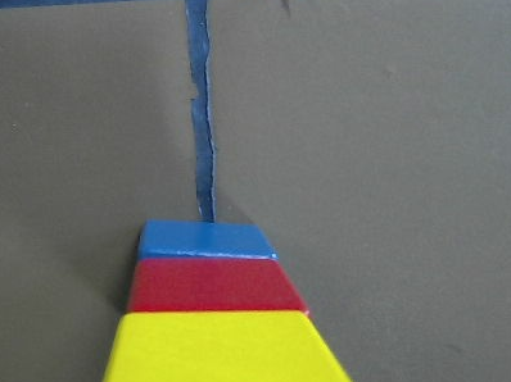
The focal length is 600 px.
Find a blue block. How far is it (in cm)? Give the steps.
Position in the image: (166, 239)
Edge pixels: (141, 239), (266, 239)
Size in the image = 266 - 141 = 125 px
True size ~ 4.8 cm
Depth = focal length * true size / size in the image = 600 * 4.8 / 125 = 23.0 cm
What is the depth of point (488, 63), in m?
0.256
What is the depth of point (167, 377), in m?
0.126
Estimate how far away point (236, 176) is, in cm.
25.7
